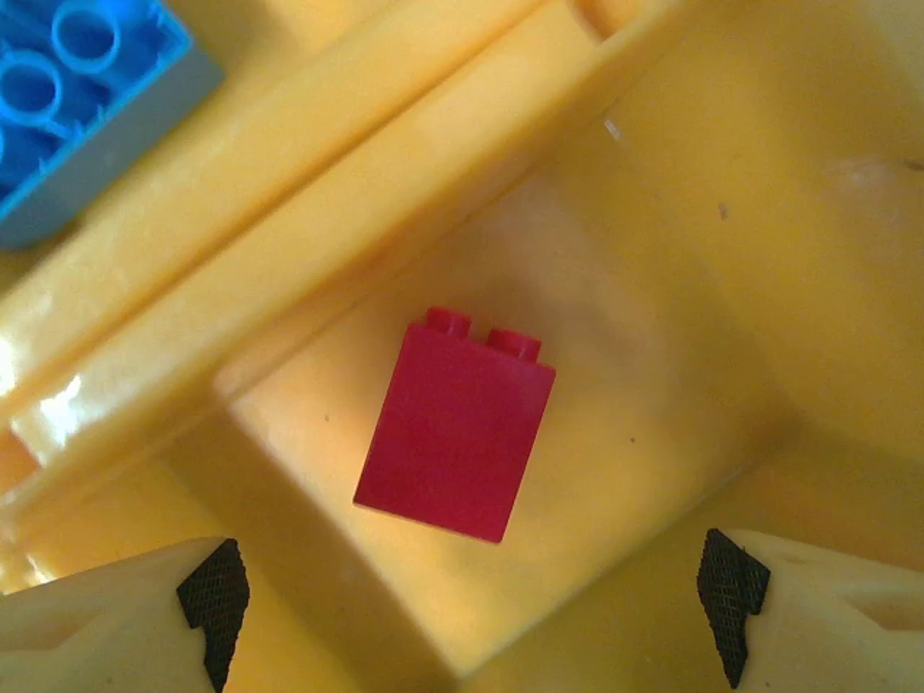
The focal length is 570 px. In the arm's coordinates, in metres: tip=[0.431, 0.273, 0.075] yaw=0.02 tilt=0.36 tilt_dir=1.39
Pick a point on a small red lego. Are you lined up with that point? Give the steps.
Small red lego: at (467, 400)
Spot straight below the gripper: (463, 511)
Error right in the image ≈ 0.001 m
Error up in the image ≈ 0.023 m
Image right, in the arm's axes = (cos(yaw), sin(yaw)) = (cos(0.02), sin(0.02)) = (1.000, 0.020)
Image up, in the arm's axes = (-sin(yaw), cos(yaw)) = (-0.020, 1.000)
Move = error right × image right + error up × image up = 0.001 × (1.000, 0.020) + 0.023 × (-0.020, 1.000) = (0.001, 0.023) m
Target = tip + move = (0.431, 0.273) + (0.001, 0.023) = (0.432, 0.296) m
Distance to move = √(0.001² + 0.023²) = 0.023 m
Lined up (within 0.02 m)? 0.023 ≥ 0.02, so no
